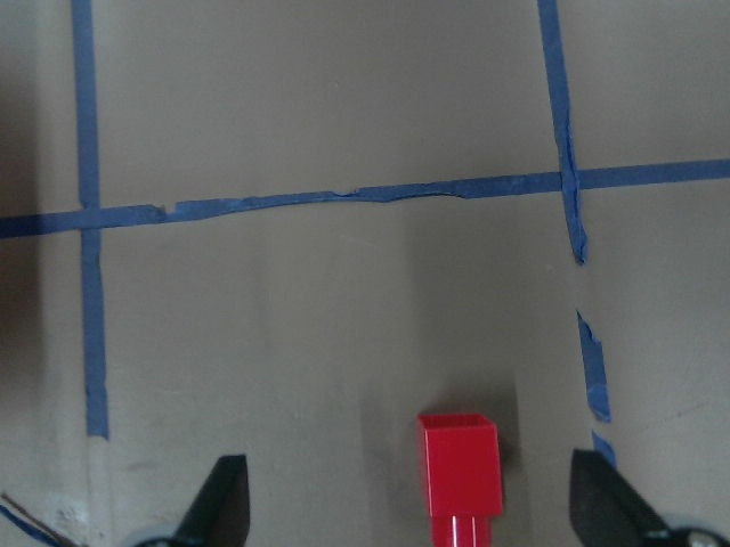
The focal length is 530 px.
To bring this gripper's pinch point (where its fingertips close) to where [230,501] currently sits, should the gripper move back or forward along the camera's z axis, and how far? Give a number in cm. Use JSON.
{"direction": "back", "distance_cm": 3.2}

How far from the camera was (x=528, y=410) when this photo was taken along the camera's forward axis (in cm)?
25.5

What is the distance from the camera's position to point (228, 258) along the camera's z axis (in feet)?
0.848

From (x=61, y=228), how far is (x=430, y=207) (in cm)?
18.1

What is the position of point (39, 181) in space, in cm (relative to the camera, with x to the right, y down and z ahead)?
(-16.1, -4.5, 26.0)

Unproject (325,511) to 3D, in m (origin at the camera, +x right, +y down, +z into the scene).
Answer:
(-0.020, 0.112, 0.250)

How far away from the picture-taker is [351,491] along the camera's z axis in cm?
25.1

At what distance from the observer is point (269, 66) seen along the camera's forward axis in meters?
0.267

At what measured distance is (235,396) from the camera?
25.3 centimetres

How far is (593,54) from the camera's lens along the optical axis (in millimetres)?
271

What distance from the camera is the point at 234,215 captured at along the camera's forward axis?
260mm

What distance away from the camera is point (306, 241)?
0.852 feet

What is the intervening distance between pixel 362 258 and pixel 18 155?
177 mm

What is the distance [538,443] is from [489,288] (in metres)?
0.078

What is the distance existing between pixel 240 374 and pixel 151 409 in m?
0.045

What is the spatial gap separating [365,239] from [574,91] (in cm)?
13.1

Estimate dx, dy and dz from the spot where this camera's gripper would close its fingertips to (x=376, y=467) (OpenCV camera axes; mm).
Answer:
(-7, 35, 92)

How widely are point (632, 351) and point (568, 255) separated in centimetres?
5.6

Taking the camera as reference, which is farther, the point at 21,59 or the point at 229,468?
the point at 21,59

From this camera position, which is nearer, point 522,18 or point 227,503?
point 227,503

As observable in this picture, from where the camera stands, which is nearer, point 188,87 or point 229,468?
point 229,468

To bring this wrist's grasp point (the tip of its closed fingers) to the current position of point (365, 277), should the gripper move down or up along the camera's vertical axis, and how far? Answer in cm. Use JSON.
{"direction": "up", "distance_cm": 5.6}

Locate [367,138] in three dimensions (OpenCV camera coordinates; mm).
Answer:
(0, -68, 265)

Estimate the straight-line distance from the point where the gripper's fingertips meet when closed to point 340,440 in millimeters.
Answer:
98

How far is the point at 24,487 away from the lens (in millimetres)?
248
